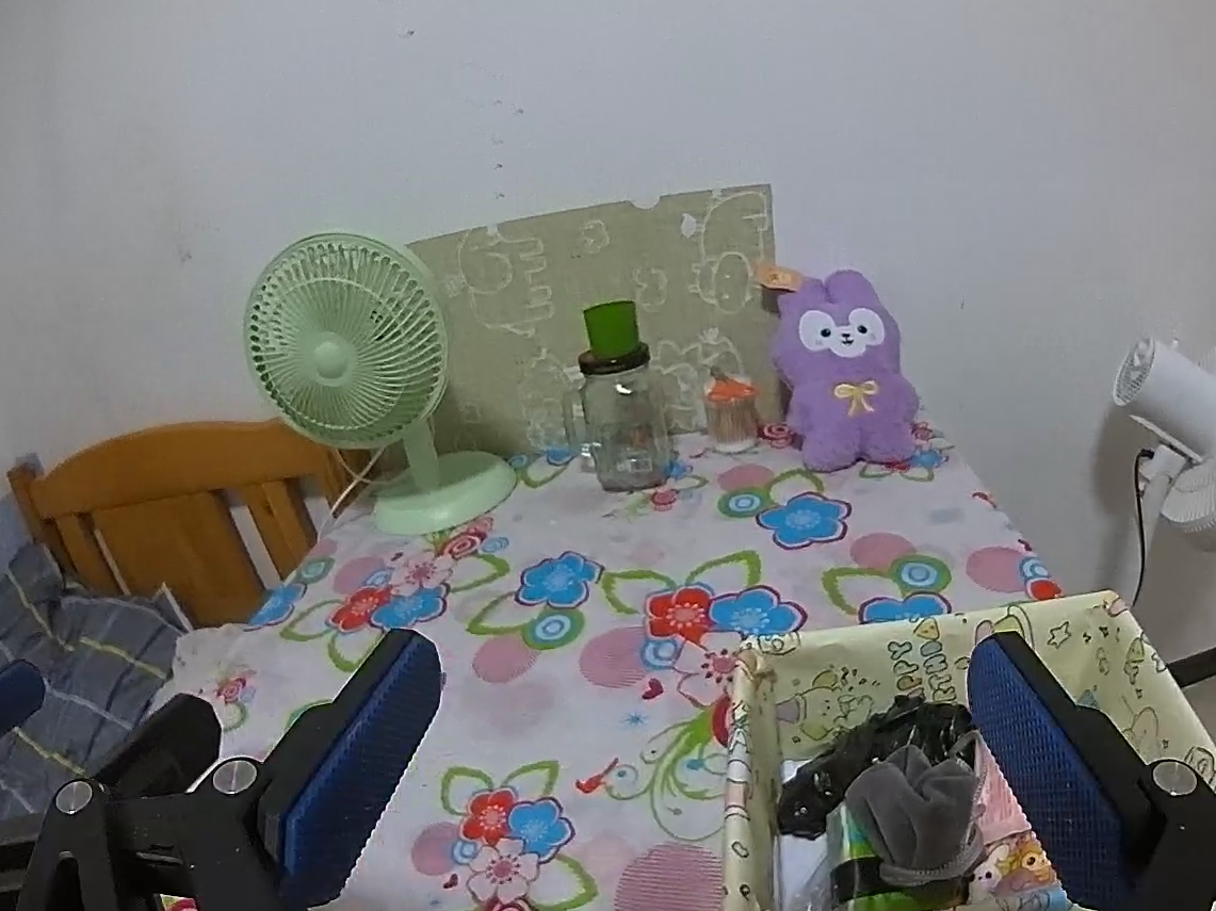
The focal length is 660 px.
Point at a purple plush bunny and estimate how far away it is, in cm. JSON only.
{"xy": [835, 344], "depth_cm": 65.4}
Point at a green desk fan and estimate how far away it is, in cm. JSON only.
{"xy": [343, 315], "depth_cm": 50.8}
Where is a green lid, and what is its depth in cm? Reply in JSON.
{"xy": [610, 325], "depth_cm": 61.8}
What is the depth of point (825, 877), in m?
0.237
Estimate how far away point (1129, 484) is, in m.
0.838
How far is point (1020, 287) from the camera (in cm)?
72.6
